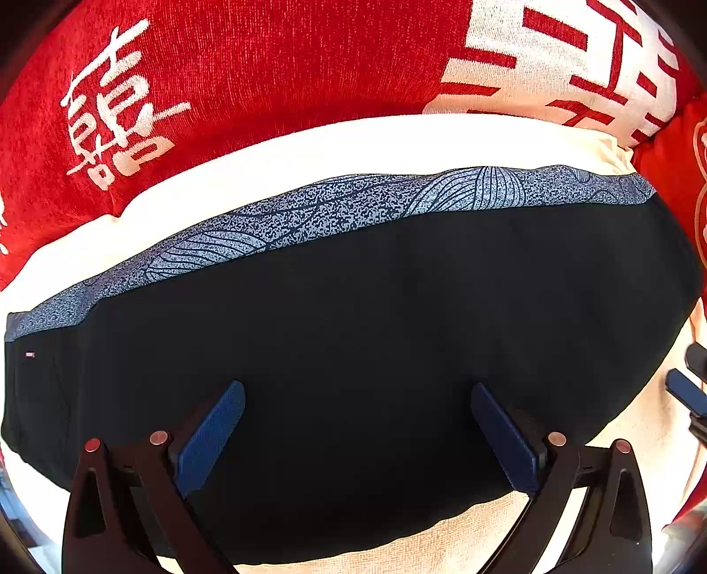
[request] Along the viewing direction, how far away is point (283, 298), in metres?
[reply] 0.127
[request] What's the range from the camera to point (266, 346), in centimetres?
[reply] 12.0
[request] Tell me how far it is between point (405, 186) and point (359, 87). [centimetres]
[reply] 9.3
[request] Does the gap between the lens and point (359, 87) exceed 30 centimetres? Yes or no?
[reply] No.
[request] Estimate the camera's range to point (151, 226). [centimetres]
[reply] 17.3
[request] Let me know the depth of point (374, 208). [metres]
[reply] 0.140
